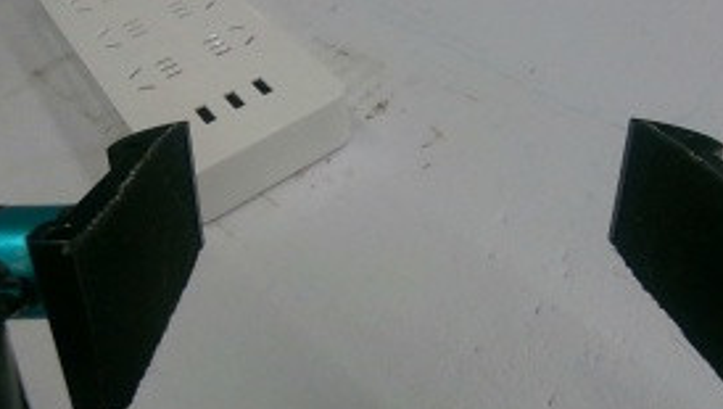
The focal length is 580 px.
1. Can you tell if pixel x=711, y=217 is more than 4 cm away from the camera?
yes
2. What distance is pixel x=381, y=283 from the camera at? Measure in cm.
22.1 cm
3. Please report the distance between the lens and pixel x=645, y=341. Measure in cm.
20.2 cm
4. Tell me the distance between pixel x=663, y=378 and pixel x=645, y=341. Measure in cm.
1.4 cm
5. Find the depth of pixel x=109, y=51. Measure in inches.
10.8 in
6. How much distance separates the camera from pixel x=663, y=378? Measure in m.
0.193 m
